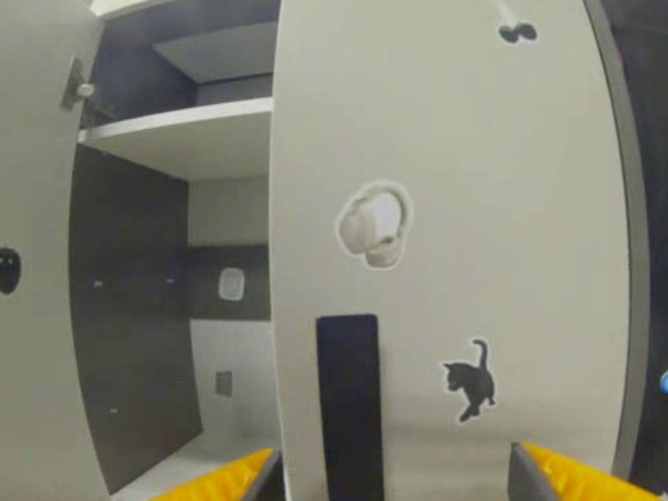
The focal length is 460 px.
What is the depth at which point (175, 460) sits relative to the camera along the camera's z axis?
0.495 meters

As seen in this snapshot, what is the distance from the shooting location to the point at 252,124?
377 mm

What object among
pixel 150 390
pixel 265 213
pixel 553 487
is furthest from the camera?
pixel 265 213

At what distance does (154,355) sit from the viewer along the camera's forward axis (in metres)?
0.503

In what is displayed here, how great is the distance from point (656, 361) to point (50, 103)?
0.929 m

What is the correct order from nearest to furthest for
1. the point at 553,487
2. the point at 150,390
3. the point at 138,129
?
the point at 553,487 < the point at 138,129 < the point at 150,390

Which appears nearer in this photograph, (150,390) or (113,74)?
(113,74)

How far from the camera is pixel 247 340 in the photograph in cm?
59.1

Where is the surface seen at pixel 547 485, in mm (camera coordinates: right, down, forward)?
(62, 80, 103)

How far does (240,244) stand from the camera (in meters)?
0.591

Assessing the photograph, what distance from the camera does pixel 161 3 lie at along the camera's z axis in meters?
0.373

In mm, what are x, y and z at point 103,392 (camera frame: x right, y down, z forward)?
(-247, 163, 399)

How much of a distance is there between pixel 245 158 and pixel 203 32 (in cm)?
18.2

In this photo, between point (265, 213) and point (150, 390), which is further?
point (265, 213)

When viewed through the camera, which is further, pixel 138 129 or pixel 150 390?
pixel 150 390

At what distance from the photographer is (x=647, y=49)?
59.9 cm

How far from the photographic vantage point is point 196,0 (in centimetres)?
37.6

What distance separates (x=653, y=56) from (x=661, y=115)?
146 millimetres

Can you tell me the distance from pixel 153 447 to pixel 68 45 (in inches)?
20.29

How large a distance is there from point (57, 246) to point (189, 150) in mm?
181

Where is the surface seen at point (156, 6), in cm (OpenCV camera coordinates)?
(-19.7, -29.2, 37.6)

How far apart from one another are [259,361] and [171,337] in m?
0.127

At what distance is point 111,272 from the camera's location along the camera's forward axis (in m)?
0.434
